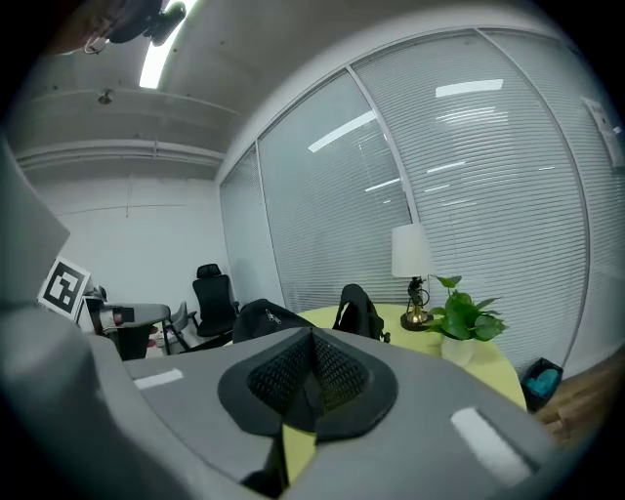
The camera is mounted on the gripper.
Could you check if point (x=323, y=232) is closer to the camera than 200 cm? Yes
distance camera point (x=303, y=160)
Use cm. 101.9
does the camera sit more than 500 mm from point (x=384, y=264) Yes
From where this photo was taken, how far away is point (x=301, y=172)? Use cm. 104.1
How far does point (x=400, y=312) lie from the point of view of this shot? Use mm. 618
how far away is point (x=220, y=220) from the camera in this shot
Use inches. 80.2
